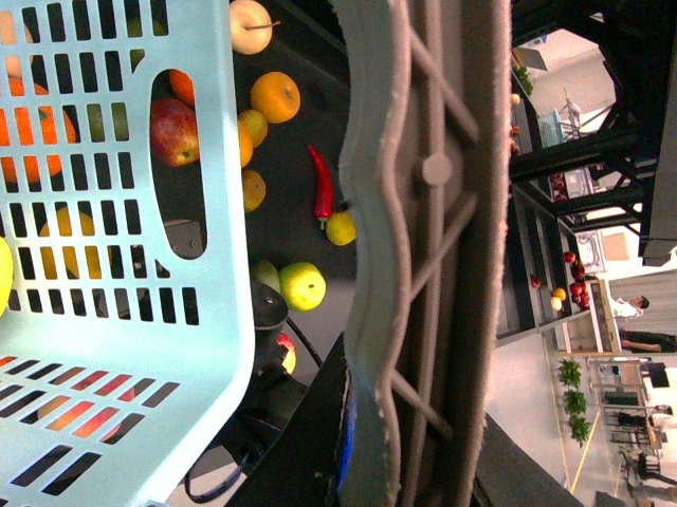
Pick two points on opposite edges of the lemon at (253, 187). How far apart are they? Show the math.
Actual size ≈ 5.6 cm
Endpoints: (253, 170), (255, 209)
Size in pixels = √((255 - 253)² + (209 - 170)²) = 39 px
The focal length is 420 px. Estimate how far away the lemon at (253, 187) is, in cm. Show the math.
Distance from the camera = focal length × actual size / size in pixels = 420 × 5.6 / 39 = 60.3 cm
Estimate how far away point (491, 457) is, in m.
0.07
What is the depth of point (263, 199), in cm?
66.9
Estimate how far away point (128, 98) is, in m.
0.23
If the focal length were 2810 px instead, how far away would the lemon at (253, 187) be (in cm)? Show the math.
Distance from the camera = focal length × actual size / size in pixels = 2810 × 5.6 / 39 = 403.5 cm
